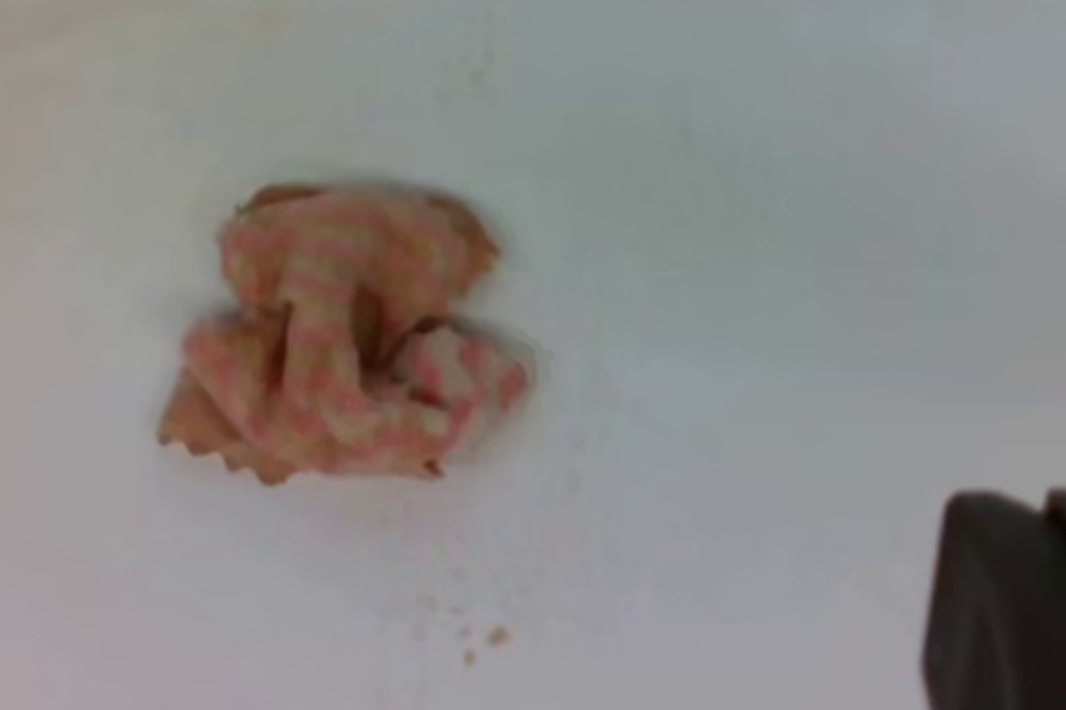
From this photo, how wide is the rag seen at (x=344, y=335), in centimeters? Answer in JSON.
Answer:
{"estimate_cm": 8.5}
